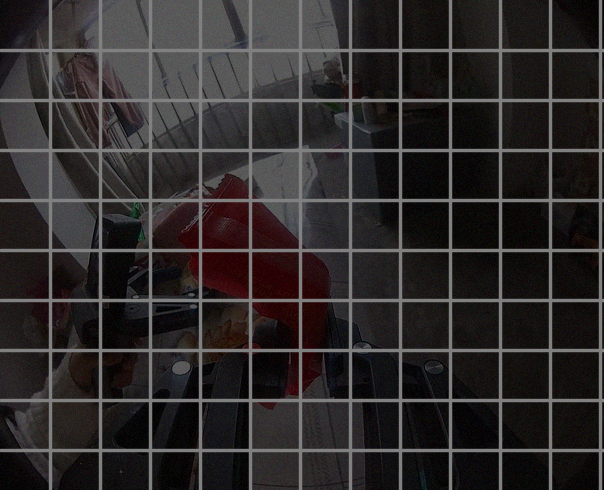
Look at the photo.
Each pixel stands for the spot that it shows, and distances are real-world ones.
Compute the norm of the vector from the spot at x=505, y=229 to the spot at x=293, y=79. about 181.3 cm
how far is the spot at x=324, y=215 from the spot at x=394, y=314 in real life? about 48.1 cm
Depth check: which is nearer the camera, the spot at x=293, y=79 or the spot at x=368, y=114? the spot at x=368, y=114
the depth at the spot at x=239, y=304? about 23.1 cm
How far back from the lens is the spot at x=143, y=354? about 21.2 cm
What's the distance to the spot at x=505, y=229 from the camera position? about 70.4 cm
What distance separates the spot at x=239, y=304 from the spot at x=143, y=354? about 15.3 cm
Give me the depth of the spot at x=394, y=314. about 64.9 cm
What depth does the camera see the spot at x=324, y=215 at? about 31.4 cm
